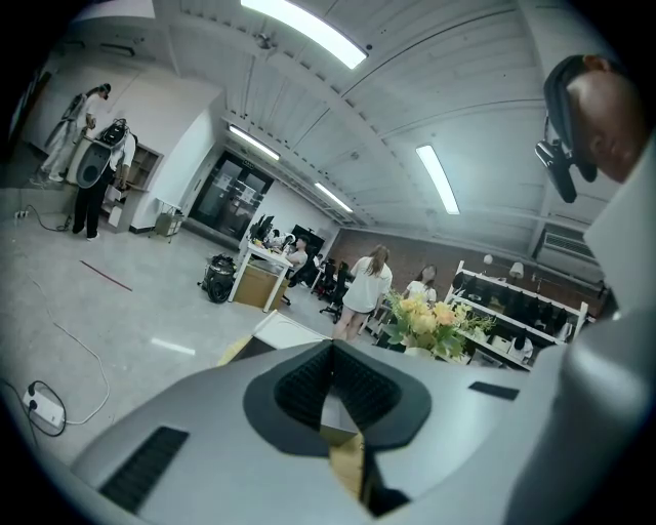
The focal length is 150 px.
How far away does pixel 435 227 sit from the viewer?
118.85 inches

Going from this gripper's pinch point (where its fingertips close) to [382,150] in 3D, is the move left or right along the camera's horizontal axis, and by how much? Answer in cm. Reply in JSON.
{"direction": "right", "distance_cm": 78.4}

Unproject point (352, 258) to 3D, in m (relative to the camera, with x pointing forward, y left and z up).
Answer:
(4.798, -0.760, 0.158)

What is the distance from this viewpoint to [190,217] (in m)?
3.319

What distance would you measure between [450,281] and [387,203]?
6.989 feet

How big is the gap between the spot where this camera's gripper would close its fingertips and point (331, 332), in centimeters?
254.1

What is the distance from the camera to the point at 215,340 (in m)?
1.040

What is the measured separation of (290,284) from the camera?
2594 millimetres

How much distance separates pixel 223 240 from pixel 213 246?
1.447ft

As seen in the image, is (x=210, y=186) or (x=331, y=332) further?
(x=210, y=186)

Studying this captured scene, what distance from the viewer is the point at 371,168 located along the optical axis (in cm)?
250.7

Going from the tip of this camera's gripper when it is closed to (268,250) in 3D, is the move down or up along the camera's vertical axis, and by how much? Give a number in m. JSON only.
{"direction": "up", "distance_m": 0.231}

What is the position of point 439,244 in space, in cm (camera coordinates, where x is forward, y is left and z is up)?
(298.6, -246.9, 43.1)

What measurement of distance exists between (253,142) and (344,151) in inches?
69.82

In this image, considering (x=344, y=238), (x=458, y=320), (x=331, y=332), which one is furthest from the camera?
(x=344, y=238)

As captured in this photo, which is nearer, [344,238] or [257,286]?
[257,286]

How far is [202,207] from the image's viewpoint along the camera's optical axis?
11.273ft

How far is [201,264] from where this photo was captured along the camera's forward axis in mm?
2182

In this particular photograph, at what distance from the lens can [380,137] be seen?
174.8 cm

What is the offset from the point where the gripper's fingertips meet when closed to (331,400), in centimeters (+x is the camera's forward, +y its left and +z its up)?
(16.3, 0.0, -24.6)

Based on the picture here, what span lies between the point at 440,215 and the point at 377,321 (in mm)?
2606

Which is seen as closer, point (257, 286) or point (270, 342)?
point (270, 342)

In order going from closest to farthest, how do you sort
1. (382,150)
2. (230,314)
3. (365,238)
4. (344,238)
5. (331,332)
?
(230,314), (382,150), (331,332), (365,238), (344,238)

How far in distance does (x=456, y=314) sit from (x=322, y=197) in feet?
14.714

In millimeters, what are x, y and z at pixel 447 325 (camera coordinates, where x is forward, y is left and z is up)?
(255, -242, -125)

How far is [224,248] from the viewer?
386.8cm

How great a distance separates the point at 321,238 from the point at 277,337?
4787mm
